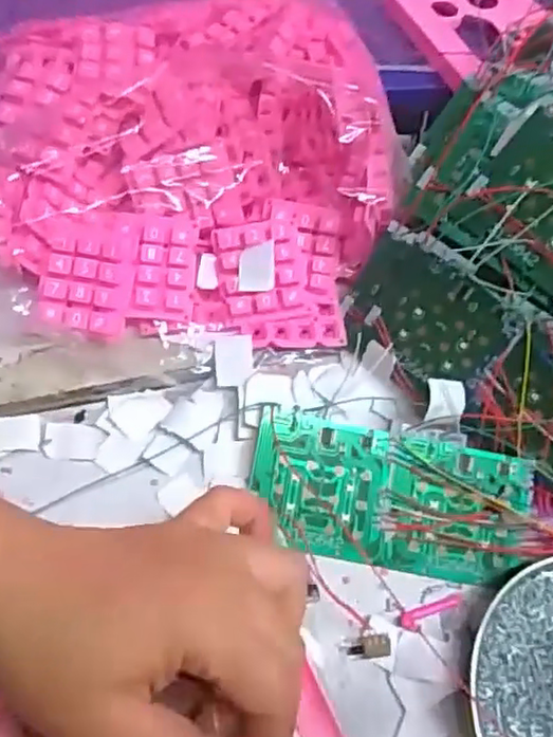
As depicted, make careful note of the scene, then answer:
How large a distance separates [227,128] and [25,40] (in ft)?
0.413

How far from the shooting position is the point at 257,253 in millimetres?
395

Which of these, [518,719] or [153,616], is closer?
[153,616]

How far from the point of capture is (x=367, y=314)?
1.309ft

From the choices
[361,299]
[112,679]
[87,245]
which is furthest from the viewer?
[361,299]

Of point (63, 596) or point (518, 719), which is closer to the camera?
point (63, 596)

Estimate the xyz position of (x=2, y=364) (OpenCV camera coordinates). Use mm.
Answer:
(-148, -2, 376)

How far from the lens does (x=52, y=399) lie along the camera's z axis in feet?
1.214

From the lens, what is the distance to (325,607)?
34.5 cm

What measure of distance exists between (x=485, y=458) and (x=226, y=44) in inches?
10.46

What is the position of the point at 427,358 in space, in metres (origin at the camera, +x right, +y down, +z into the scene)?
(0.083, -0.005, 0.389)

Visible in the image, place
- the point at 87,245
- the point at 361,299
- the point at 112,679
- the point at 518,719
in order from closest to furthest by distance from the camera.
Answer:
the point at 112,679, the point at 518,719, the point at 87,245, the point at 361,299

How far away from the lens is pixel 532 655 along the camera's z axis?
1.120 ft

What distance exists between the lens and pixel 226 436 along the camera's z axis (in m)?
0.380

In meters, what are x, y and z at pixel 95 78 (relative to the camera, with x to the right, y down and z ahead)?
(-0.097, -0.156, 0.370)

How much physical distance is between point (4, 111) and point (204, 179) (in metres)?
0.110

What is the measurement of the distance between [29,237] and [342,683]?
273 mm

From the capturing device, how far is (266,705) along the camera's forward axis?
0.780ft

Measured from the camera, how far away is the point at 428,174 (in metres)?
0.386

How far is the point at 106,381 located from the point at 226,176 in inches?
5.12

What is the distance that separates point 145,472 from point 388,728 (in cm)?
16.7

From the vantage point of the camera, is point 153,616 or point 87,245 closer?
point 153,616

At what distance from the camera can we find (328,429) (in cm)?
37.1
